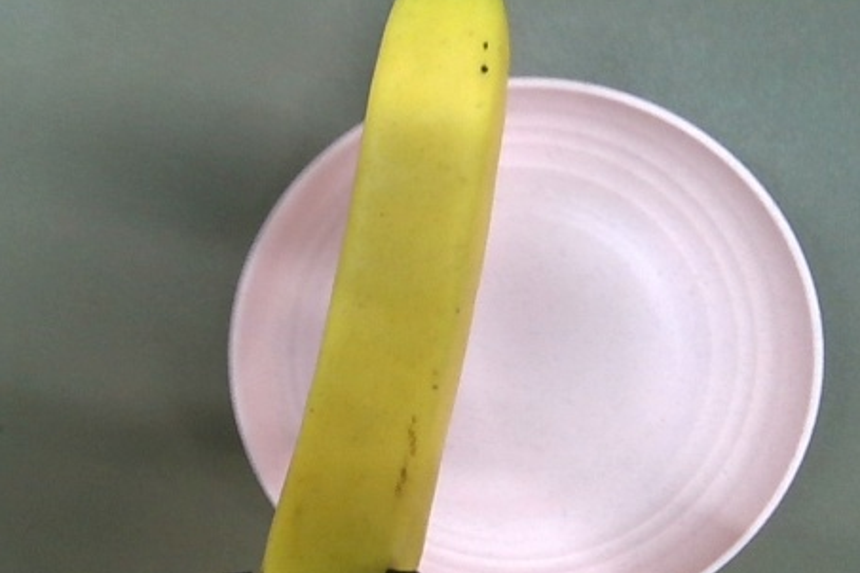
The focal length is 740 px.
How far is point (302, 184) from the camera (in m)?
0.250
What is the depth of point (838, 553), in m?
0.269
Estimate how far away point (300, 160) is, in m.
0.266
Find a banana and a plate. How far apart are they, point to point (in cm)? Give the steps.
Banana: pixel (352, 515), depth ≈ 14.4 cm
Plate: pixel (635, 414), depth ≈ 26.0 cm
Difference in the image plane ≈ 9.8 cm
Depth difference = 26.0 - 14.4 = 11.6 cm
Distance = sqrt(difference in the image plane^2 + depth difference^2) = sqrt(9.8^2 + 11.6^2) = 15.2 cm
